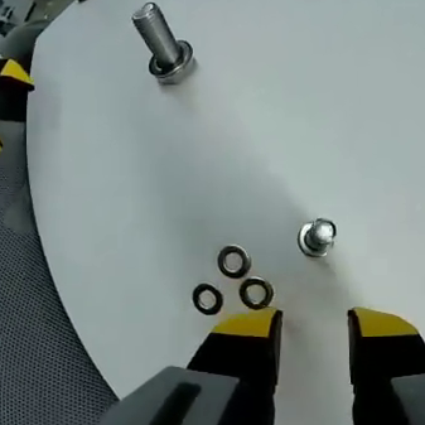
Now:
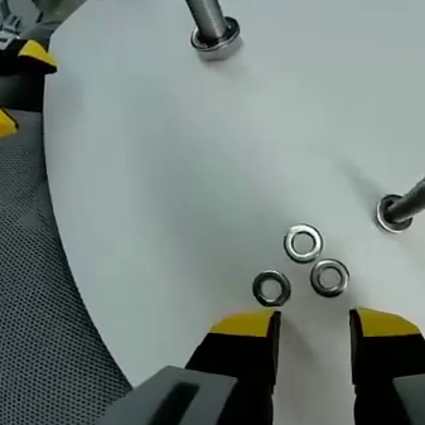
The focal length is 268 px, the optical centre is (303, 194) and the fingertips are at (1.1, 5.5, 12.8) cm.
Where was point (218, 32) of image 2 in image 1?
[172, 57]
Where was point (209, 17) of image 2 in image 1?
[163, 44]
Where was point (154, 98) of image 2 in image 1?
[118, 120]
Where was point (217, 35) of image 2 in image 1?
[172, 61]
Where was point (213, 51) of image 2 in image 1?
[169, 76]
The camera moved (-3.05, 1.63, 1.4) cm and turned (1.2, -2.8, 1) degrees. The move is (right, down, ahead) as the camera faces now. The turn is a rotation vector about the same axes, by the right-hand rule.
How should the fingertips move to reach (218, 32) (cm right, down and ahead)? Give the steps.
Same point in image 1: (172, 57)
Lens distortion: too large to triangulate
Depth ≈ 15.0 cm
Right of the camera ≈ -5.8 cm
Down from the camera ≈ -11.0 cm
Offset = (right, down, depth) - fingertips = (-5.8, -11.0, 15.0) - (1.1, 5.5, 12.8) = (-6.9, -16.5, 2.2) cm
Between the fingers? no
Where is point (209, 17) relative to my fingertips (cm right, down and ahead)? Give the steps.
Same point in image 1: (163, 44)
Lens distortion: too large to triangulate
Depth ≈ 13.6 cm
Right of the camera ≈ -6.0 cm
Down from the camera ≈ -11.4 cm
Offset = (right, down, depth) - fingertips = (-6.0, -11.4, 13.6) - (1.1, 5.5, 12.8) = (-7.1, -16.9, 0.8) cm
Between the fingers? no
